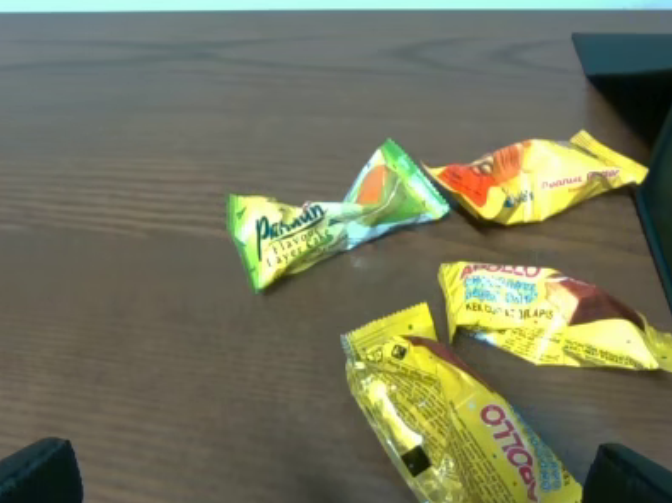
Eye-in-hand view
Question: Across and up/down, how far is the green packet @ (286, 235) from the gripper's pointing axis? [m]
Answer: left: 0.021 meters, then down: 0.037 meters

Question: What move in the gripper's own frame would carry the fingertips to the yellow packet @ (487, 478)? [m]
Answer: right: 0.059 meters, then down: 0.081 meters, then forward: 0.076 meters

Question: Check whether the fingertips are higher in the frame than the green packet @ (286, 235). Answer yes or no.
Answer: no

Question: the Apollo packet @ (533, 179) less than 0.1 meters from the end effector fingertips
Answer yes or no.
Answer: no

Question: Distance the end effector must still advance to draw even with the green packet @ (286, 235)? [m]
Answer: 0.202 meters

